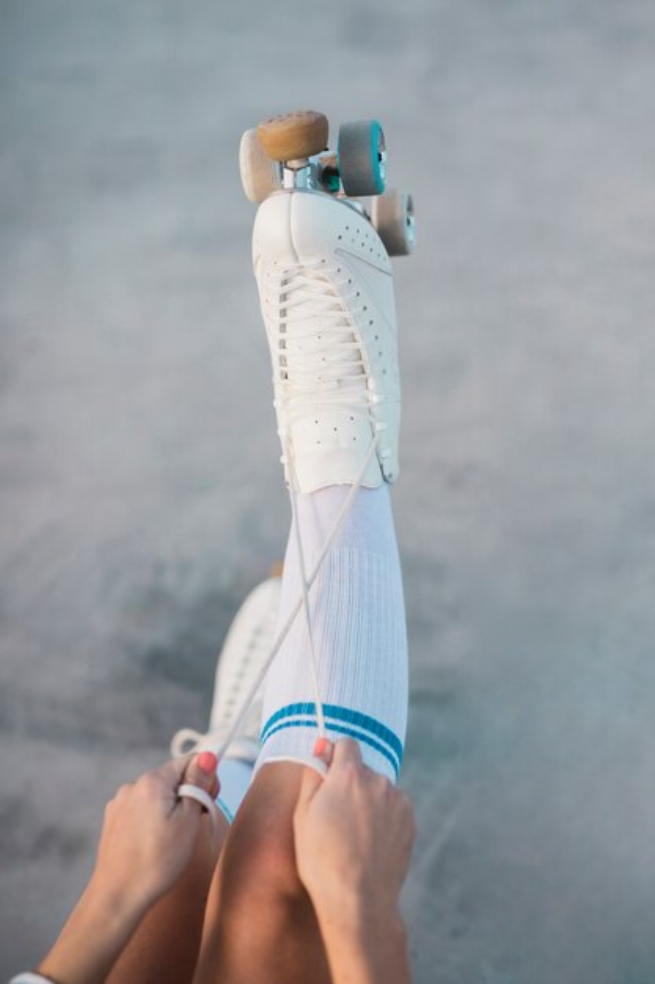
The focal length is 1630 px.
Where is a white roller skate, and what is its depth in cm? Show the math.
Pixel: (329, 294)
Opposite edges: (310, 112), (344, 483)
Size in pixels = √((344 - 310)² + (483 - 112)²) = 373 px
Physical size ≈ 27.6 cm
Distance = focal length · physical size / size in pixels = 1630 · 27.6 / 373 = 120.6 cm
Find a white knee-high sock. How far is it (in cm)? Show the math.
Pixel: (341, 637)
Opposite edges: (310, 763), (347, 486)
Size in pixels = √((347 - 310)² + (763 - 486)²) = 279 px
Physical size ≈ 18.1 cm
Distance = focal length · physical size / size in pixels = 1630 · 18.1 / 279 = 105.7 cm
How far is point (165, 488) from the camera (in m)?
1.58
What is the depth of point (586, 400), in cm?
151.8
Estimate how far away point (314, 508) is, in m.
1.18
